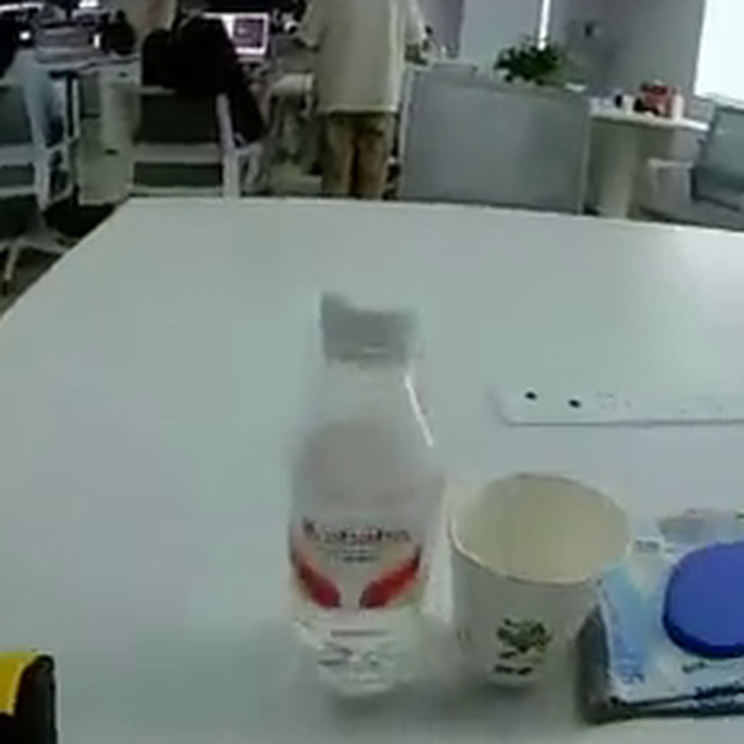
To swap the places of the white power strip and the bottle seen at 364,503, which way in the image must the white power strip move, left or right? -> left
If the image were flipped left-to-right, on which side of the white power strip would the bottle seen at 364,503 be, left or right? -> right
